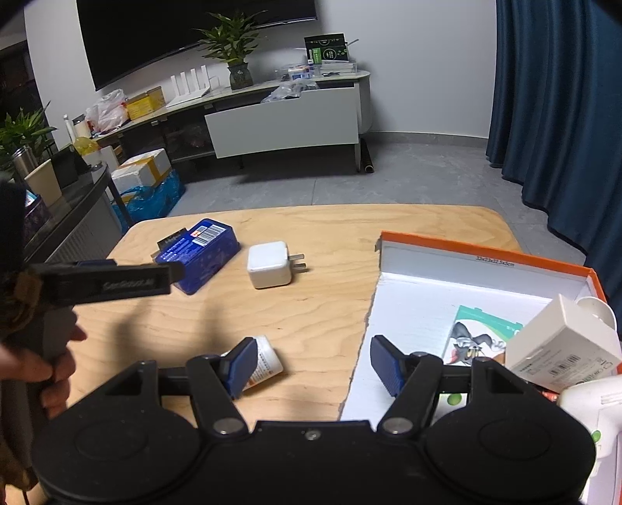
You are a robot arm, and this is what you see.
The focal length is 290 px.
**How far back from the lens is the point at 497,335? Reply in plain English.**
17.7 cm or so.

**Camera-to-point at 216,402 range? Reply in plain English.**
The point at 216,402 sits about 6.6 cm away.

**Check whether the distance from the camera to the point at 253,317 is below 10 cm.**
no

**Work out whether the point at 442,248 or the point at 402,121 is the more distant one. Reply in plain English.**
Probably the point at 402,121.

